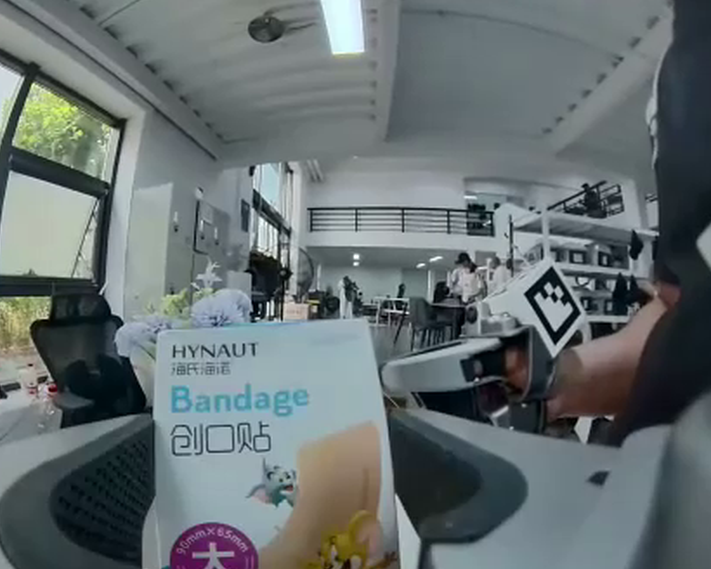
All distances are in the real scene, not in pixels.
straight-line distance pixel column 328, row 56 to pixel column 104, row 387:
2.632 metres
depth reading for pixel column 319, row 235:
5.602 metres
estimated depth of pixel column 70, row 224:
1.170 metres
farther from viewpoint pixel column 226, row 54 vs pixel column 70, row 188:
Pixel column 226, row 54
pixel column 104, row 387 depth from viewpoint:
0.816 metres
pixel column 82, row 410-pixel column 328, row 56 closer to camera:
Pixel column 82, row 410
